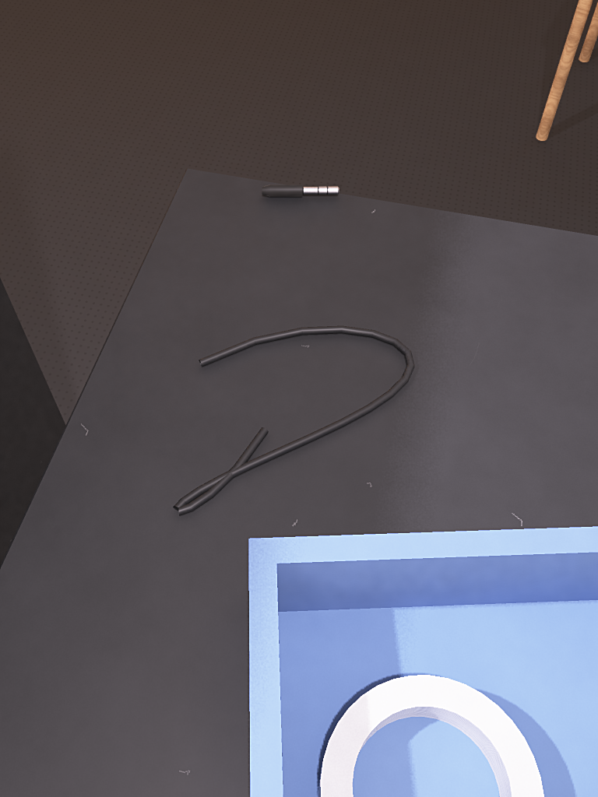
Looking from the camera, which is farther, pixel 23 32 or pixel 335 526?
pixel 23 32

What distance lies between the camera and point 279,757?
1.095ft

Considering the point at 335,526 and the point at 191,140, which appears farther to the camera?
the point at 191,140

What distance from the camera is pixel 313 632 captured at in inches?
17.18

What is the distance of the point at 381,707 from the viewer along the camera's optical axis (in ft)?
1.285

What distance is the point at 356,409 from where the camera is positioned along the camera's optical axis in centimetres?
52.4

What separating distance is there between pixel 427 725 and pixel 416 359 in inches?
9.58

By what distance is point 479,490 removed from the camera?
49.1 centimetres

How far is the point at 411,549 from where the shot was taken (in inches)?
15.27

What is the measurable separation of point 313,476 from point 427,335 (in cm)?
14.2

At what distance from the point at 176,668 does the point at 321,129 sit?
173.6 cm

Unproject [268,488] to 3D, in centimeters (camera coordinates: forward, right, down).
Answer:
(49.0, -1.9, 5.7)

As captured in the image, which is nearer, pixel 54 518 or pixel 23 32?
pixel 54 518

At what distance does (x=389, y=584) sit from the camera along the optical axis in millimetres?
414

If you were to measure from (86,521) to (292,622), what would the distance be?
0.464ft

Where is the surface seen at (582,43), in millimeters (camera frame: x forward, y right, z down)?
(2179, 795, -996)

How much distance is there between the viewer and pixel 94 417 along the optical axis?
1.699ft

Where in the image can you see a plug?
[297,191]
